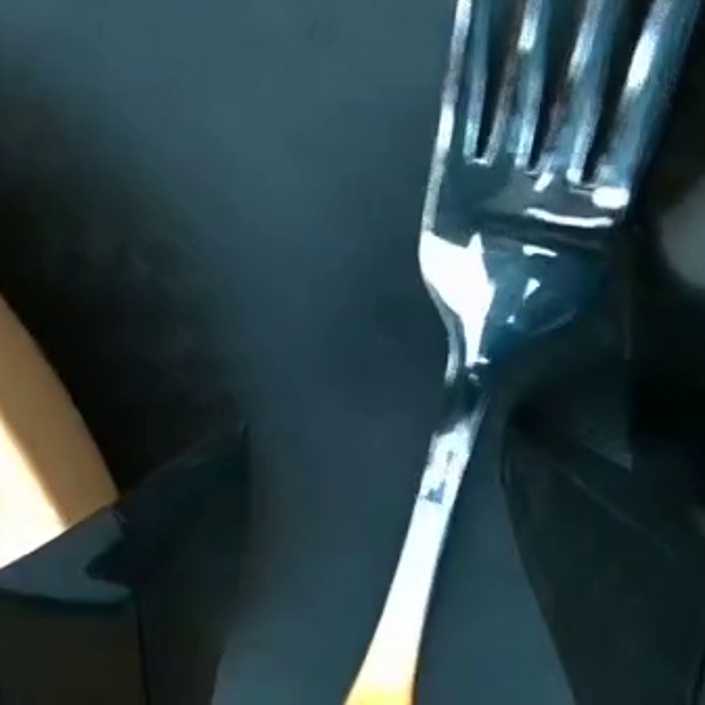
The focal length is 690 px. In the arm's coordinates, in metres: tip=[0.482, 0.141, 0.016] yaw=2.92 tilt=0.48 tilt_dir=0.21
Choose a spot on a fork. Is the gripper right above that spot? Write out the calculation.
Fork: at (526, 266)
Where the gripper would land: (401, 401)
Gap right in the image: about 0.017 m
Gap up in the image: about 0.031 m
Image right, in the arm's axes = (cos(yaw), sin(yaw)) = (cos(2.92), sin(2.92)) = (-0.976, 0.220)
Image up, in the arm's axes = (-sin(yaw), cos(yaw)) = (-0.220, -0.976)
Move = gap right * image right + gap up * image up = 0.017 * (-0.976, 0.220) + 0.031 * (-0.220, -0.976) = (-0.023, -0.027) m
Target = tip + move = (0.482, 0.141) + (-0.023, -0.027) = (0.459, 0.114) m
Distance to move = sqrt((-0.023)^2 + (-0.027)^2) = 0.035 m
Lined up (within 0.02 m)? 0.035 >= 0.02, so no
